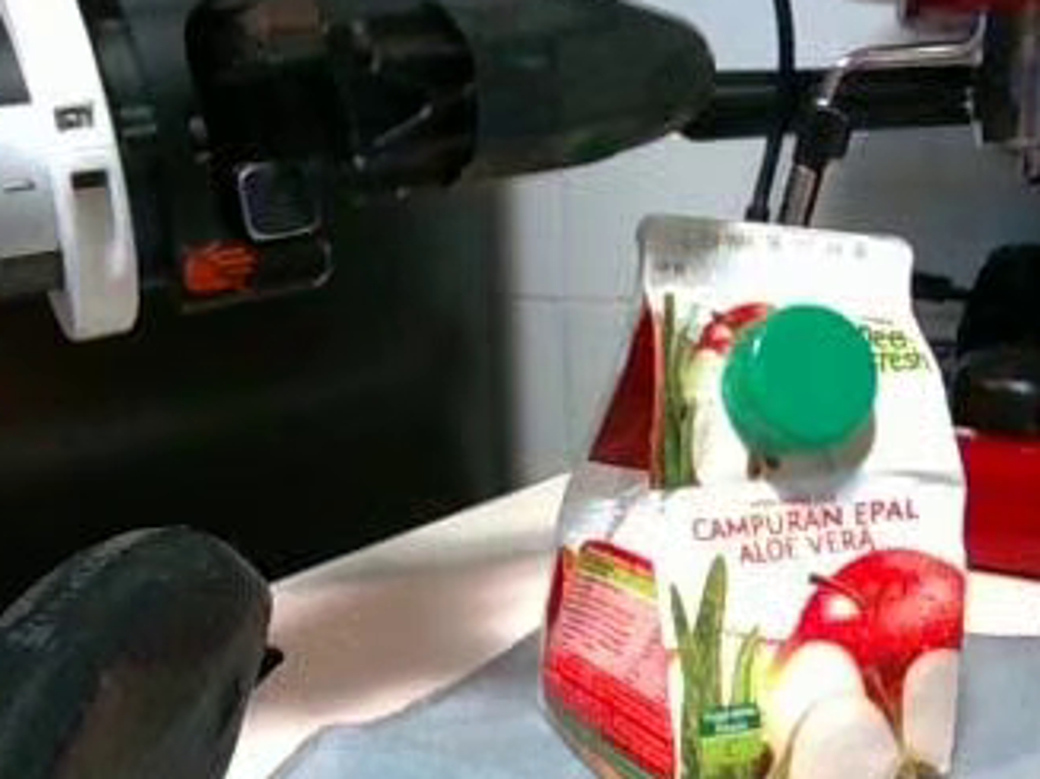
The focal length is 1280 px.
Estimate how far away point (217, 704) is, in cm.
9.4
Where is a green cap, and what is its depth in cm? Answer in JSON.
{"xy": [799, 370], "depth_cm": 25.1}
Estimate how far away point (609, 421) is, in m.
0.267
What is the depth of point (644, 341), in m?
0.256
